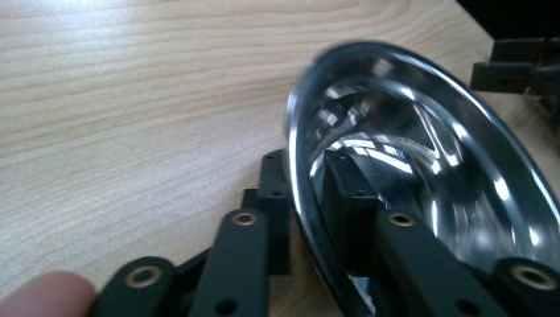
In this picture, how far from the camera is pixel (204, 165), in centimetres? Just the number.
12.2
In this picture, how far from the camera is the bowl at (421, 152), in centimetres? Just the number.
16.9
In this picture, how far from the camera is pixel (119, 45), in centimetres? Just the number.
13.3
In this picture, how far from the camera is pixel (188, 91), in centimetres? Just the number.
13.6
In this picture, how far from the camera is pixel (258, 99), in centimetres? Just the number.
15.2
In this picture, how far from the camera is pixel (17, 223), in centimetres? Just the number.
8.8
